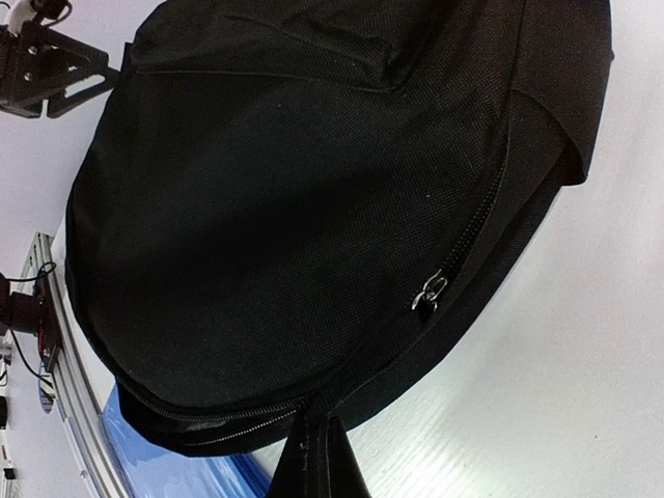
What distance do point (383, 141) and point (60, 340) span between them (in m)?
0.523

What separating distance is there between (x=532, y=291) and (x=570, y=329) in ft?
0.097

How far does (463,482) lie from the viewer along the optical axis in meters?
0.155

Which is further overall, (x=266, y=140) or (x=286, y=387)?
(x=266, y=140)

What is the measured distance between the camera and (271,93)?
0.158 meters

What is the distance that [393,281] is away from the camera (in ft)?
0.421

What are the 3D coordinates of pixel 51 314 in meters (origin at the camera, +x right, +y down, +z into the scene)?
(-0.423, 0.101, 0.437)

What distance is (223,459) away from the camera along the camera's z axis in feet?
0.725

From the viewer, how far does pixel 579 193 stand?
164 mm

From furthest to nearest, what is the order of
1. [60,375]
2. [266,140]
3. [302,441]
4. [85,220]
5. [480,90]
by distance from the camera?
[60,375]
[85,220]
[266,140]
[480,90]
[302,441]

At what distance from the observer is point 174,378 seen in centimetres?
15.1

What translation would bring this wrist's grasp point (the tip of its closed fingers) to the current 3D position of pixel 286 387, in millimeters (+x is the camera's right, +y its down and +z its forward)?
(-17, 3, 39)

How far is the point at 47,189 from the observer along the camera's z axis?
53.4cm

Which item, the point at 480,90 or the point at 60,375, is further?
the point at 60,375

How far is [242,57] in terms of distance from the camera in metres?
0.169

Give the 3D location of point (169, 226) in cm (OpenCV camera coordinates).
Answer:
(-8.0, -1.2, 17.3)

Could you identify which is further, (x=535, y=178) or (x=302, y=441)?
(x=535, y=178)

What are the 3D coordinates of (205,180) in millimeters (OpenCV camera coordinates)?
(-58, -34, 166)

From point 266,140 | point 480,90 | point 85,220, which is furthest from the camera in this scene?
point 85,220

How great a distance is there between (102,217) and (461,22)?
0.242 m

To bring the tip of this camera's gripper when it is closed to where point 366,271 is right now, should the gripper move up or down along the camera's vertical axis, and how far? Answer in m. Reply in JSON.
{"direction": "up", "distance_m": 0.043}

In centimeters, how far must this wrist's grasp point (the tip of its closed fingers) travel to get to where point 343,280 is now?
5.6

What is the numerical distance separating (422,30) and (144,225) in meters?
0.173

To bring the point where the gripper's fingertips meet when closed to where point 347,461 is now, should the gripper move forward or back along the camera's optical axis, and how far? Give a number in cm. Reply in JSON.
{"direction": "back", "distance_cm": 2.4}

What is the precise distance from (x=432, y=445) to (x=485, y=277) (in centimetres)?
9.8

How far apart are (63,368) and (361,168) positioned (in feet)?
1.630

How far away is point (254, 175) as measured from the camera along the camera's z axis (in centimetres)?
15.5
